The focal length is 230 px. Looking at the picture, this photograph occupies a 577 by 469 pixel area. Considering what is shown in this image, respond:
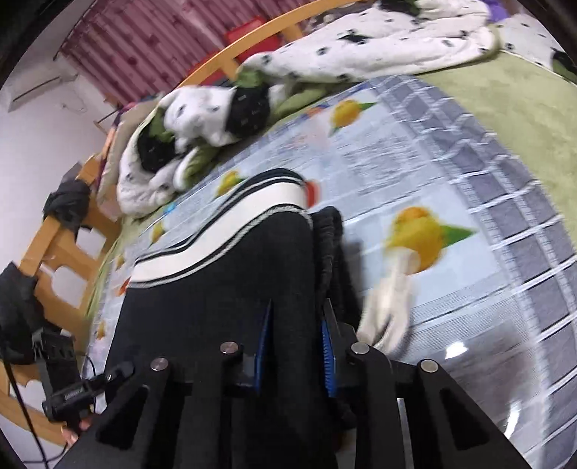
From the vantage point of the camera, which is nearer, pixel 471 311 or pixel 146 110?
pixel 471 311

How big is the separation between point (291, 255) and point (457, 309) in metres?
0.117

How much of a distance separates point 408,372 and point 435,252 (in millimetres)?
114

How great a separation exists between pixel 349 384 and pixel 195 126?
0.504 metres

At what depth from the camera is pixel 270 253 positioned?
138mm

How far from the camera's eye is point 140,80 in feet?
5.041

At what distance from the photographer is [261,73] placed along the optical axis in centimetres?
44.1

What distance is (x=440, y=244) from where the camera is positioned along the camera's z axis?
0.489 feet

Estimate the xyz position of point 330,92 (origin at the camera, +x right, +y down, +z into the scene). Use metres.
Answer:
(0.090, -0.318, 0.436)

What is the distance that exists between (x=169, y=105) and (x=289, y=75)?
11.51 inches

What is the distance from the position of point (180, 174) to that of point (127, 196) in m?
0.278

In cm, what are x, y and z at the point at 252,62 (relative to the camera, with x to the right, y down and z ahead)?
(-8.6, -40.3, 42.3)

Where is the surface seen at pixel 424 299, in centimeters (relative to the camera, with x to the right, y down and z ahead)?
(9.5, 4.4, 13.6)

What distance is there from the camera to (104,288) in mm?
602

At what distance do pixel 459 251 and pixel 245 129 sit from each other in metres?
0.454

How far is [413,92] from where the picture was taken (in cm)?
23.8

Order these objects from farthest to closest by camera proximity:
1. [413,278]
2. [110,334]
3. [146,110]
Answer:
[146,110], [110,334], [413,278]

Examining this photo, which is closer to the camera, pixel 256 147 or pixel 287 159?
pixel 287 159

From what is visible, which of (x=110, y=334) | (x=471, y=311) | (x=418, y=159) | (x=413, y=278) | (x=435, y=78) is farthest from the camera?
(x=110, y=334)

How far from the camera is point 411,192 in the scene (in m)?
0.192

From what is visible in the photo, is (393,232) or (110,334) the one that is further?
(110,334)

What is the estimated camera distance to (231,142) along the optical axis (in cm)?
45.5

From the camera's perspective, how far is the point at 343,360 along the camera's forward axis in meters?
0.073
